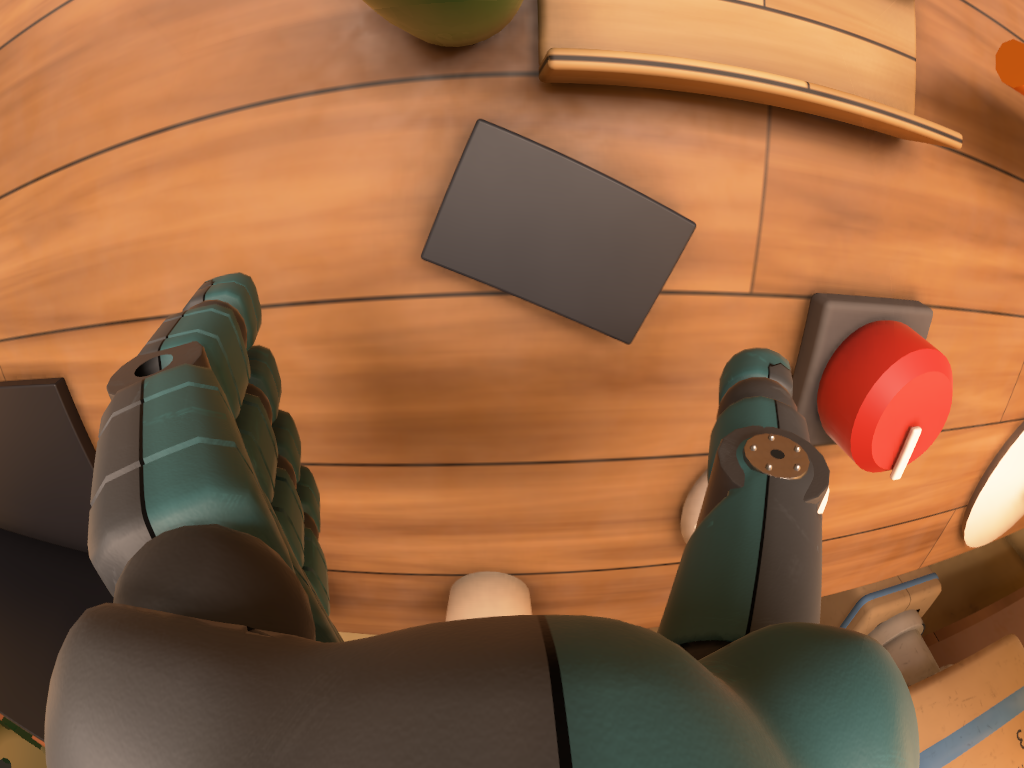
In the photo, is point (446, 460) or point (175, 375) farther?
point (446, 460)

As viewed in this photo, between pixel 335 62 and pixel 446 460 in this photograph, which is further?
pixel 446 460

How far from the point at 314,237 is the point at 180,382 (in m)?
0.200

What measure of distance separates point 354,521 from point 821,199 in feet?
1.298

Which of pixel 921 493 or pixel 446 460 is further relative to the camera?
pixel 921 493

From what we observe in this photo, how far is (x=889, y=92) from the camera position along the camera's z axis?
192mm

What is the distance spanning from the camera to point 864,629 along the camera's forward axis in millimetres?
528

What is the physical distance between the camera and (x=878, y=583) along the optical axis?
54.9 cm

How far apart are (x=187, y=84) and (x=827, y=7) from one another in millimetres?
363

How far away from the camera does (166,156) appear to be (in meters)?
0.218

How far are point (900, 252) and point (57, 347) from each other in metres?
0.640

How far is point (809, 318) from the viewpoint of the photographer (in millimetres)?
271

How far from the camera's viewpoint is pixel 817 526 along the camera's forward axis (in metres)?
0.095

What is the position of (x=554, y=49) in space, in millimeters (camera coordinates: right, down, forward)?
(17, -133, 162)

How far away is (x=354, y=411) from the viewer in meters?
0.306

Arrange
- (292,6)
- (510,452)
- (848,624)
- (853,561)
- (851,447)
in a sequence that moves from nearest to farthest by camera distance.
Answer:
(292,6), (851,447), (510,452), (853,561), (848,624)

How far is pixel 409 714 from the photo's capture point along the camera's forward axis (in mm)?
25

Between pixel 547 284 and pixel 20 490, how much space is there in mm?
598

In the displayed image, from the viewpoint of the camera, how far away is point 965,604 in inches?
37.42

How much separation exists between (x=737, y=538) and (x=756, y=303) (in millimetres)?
226

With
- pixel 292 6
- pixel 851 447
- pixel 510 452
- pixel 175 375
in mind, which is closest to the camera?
pixel 175 375

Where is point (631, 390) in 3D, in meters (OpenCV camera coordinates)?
(0.075, 0.004, 0.302)

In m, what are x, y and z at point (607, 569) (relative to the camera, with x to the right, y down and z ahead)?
(0.081, 0.157, 0.387)
